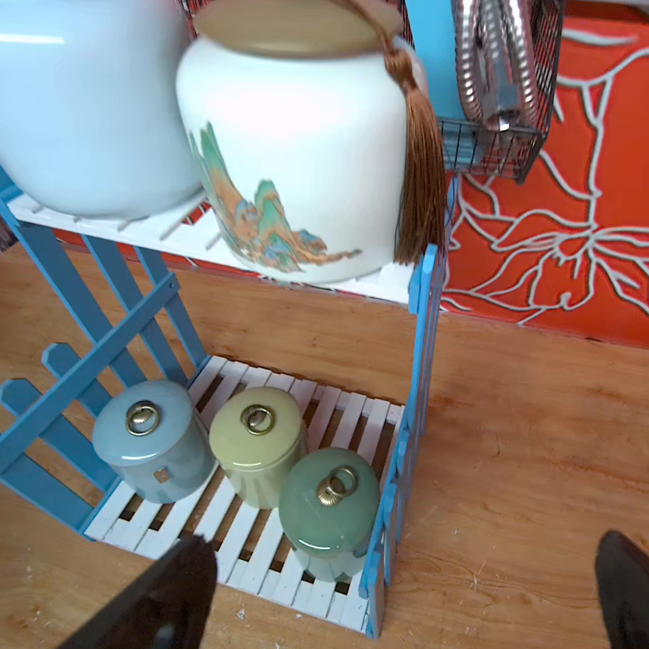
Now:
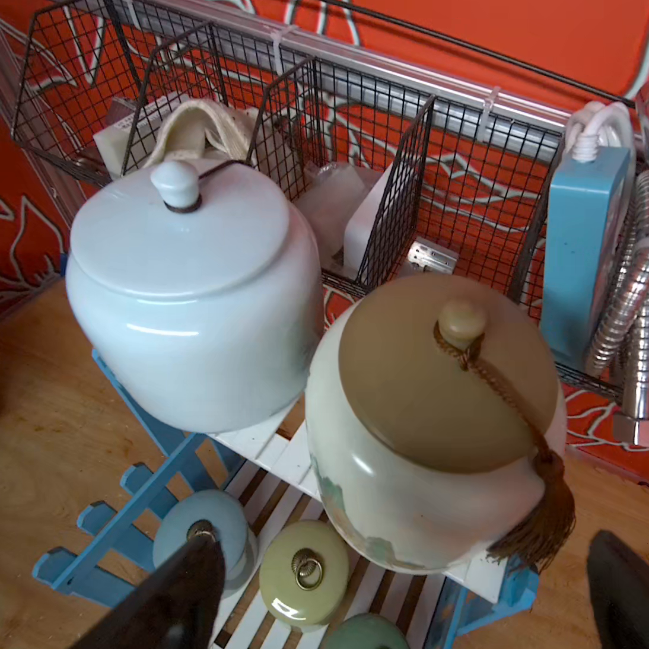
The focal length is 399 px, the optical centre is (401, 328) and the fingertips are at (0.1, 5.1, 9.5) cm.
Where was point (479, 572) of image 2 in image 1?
[391, 278]
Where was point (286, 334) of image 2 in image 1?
[157, 69]
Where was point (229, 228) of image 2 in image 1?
out of view
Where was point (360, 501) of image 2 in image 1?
[236, 139]
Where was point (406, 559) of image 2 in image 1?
[298, 226]
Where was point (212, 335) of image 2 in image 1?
[76, 48]
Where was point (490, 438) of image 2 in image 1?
[343, 38]
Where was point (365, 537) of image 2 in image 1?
[252, 200]
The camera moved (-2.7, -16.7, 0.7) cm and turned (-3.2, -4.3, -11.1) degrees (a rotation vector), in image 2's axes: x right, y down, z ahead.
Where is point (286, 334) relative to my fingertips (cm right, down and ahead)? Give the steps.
Same point in image 1: (157, 69)
Lens distortion: small
With the camera's turn undone = (157, 69) rotated by (3.2, 4.3, 11.1) degrees = (243, 7)
Disparity in y = 7 - 334 = -327 px
Pixels from centre = 7 - 328 = -321 px
Depth = (focal length * move down - pixels from centre * move ahead) / disparity = (399 * (-16.7) - (-321) * 0.7) / (-327) = (-6663.3 - (-224.7)) / (-327) = -6438.6 / (-327) = 19.7 cm
Right of the camera = (x - centre x) * depth / focal length = (286 - 401) * 19.7 / 399 = -5.7 cm
Down from the camera = (y - centre y) * depth / focal length = (334 - 328) * 19.7 / 399 = 0.3 cm
Offset = (right, down, depth) - fingertips = (-5.7, 0.3, 19.7) - (0.1, 5.1, 9.5) = (-5.8, -4.8, 10.2) cm
Between the fingers? no
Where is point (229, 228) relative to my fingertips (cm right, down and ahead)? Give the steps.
Same point in image 1: out of view, so can't triangulate
Depth by eye ~ 18.8 cm
Right of the camera ~ -8.1 cm
Down from the camera ~ -4.4 cm
Offset = (right, down, depth) - fingertips = (-8.1, -4.4, 18.8) - (0.1, 5.1, 9.5) = (-8.2, -9.5, 9.3) cm
Between the fingers? no
